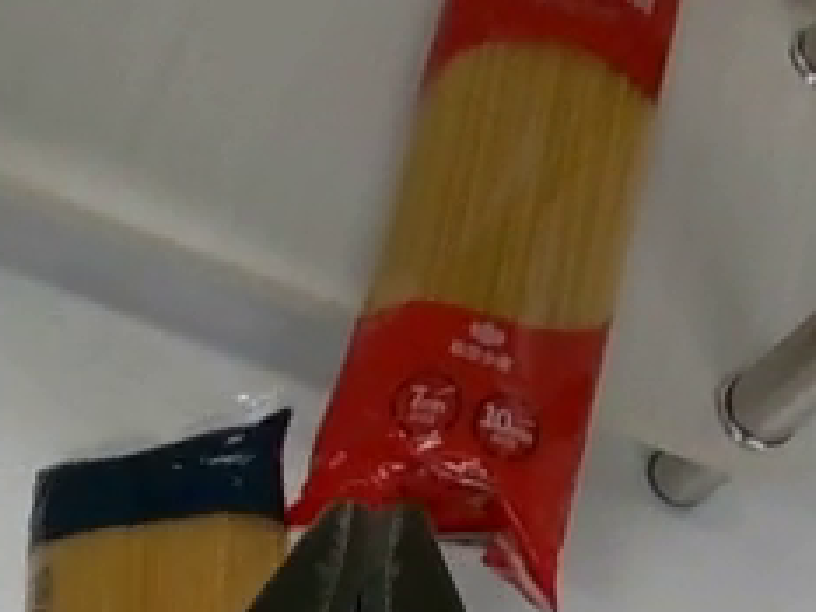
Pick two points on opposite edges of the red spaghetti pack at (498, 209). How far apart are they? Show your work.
True span ≈ 7.6 cm
Endpoints: (401, 181), (626, 247)
Span in pixels = √((626 - 401)² + (247 - 181)²) = 234 px
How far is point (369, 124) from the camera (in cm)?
47.3
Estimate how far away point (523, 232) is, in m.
0.43
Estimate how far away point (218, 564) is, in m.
0.35
